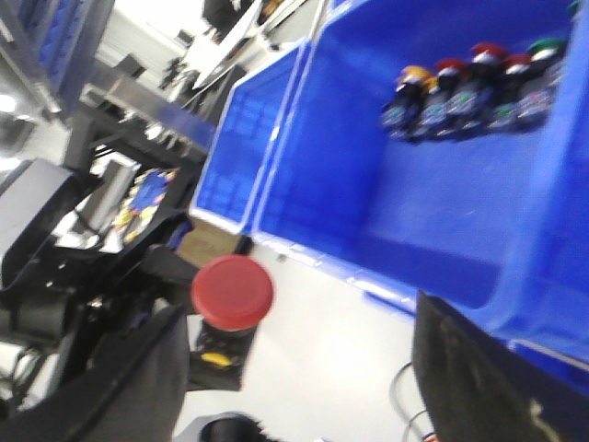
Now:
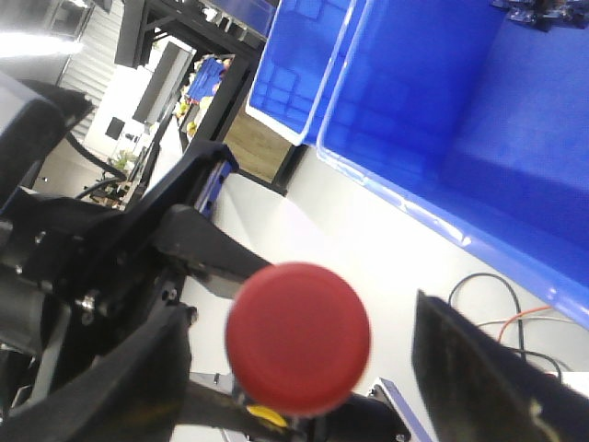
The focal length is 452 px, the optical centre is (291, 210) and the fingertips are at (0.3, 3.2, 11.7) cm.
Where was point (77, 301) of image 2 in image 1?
[88, 303]
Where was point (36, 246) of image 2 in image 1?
[60, 270]
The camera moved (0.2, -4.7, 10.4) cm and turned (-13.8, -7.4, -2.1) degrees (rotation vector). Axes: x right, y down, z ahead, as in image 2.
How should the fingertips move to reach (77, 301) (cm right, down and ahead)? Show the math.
Match in image 1: (88, 303)
Lens distortion: small
Corrected for the turn = (88, 303) rotated by (13.8, 7.4, 2.1) degrees = (157, 185)
Disparity in y = 185 - 301 = -116 px
Pixels from centre = 185 - 210 = -25 px
Depth = (focal length * move down - pixels from centre * move ahead) / disparity = (452 * (-4.7) - (-25) * 10.4) / (-116) = (-2124.4 - (-260)) / (-116) = -1864.4 / (-116) = 16.1 cm
Right of the camera = (x - centre x) * depth / focal length = (77 - 291) * 16.1 / 452 = -7.6 cm
Down from the camera = (y - centre y) * depth / focal length = (301 - 210) * 16.1 / 452 = 3.2 cm
Offset = (right, down, depth) - fingertips = (-7.6, 3.2, 16.1) - (0.3, 3.2, 11.7) = (-7.9, 0.0, 4.4) cm
Between the fingers? no
